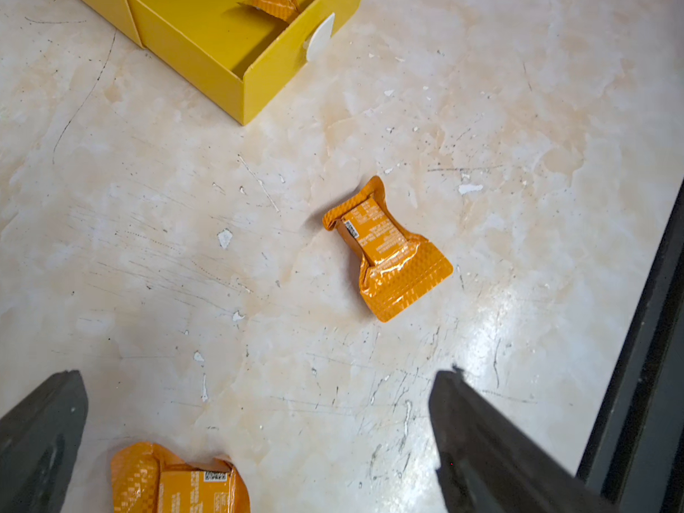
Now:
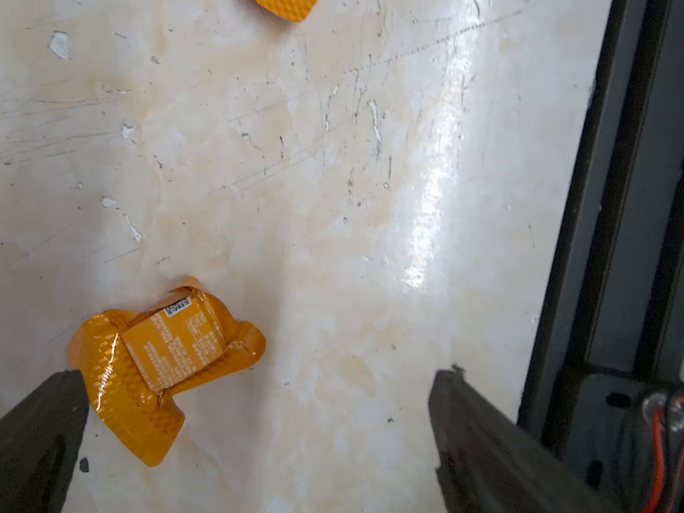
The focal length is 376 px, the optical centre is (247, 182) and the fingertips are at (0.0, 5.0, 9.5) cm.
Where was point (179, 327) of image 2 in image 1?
[207, 495]
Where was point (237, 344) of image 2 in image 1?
out of view
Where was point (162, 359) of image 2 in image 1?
out of view
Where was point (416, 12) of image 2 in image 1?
[456, 358]
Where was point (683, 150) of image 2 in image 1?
out of view
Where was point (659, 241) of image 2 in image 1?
out of view
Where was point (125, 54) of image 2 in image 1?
[261, 268]
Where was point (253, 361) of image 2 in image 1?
out of view
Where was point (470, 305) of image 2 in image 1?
out of view
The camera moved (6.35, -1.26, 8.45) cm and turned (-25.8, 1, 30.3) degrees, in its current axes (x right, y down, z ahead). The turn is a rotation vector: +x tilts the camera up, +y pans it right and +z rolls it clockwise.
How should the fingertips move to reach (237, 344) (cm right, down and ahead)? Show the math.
In image 1: out of view, so can't triangulate
Estimated depth ≈ 17.3 cm
Right of the camera ≈ -0.5 cm
Down from the camera ≈ 7.0 cm
From the fingertips = (right, down, depth) - fingertips = (-0.5, 7.0, 17.3) - (0.0, 5.0, 9.5) = (-0.5, 2.0, 7.8) cm
Between the fingers? no
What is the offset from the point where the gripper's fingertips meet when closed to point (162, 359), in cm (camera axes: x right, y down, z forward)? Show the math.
In image 1: out of view, so can't triangulate
Estimated depth ≈ 17.4 cm
Right of the camera ≈ -4.0 cm
Down from the camera ≈ 7.7 cm
From the fingertips = (right, down, depth) - fingertips = (-4.0, 7.7, 17.4) - (0.0, 5.0, 9.5) = (-4.0, 2.7, 7.9) cm
Between the fingers? no
